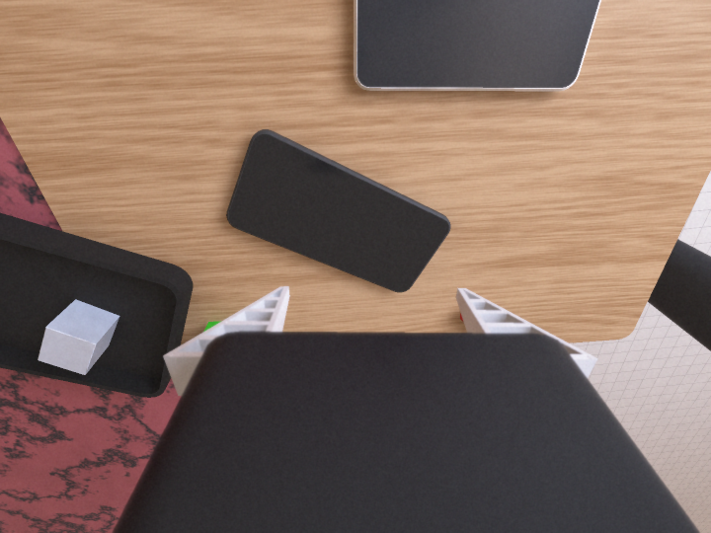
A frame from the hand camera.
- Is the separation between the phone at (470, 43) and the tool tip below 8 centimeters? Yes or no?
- no
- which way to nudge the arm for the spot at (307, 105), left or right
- left
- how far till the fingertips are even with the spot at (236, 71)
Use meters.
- 0.120 meters
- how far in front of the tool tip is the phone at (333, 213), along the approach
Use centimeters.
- 11.4 centimeters
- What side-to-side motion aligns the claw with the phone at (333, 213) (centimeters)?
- 2.4 centimeters to the left
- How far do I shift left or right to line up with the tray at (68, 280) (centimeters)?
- 24.1 centimeters to the left
